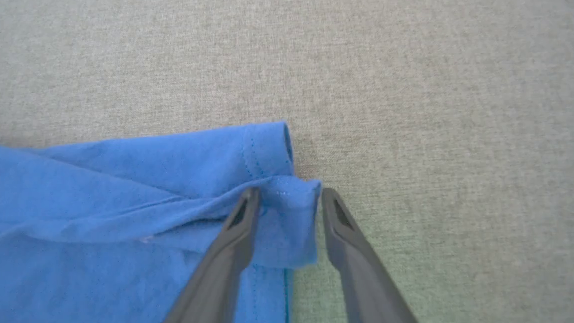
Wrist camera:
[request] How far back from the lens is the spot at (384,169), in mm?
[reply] 118 mm
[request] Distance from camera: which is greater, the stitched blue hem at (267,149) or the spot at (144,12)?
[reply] the spot at (144,12)
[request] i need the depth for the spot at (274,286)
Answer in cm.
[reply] 10.6 cm
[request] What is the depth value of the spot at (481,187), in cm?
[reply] 11.3 cm
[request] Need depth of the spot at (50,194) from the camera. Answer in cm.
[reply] 11.5 cm
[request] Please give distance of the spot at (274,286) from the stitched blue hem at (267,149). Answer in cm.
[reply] 5.9 cm
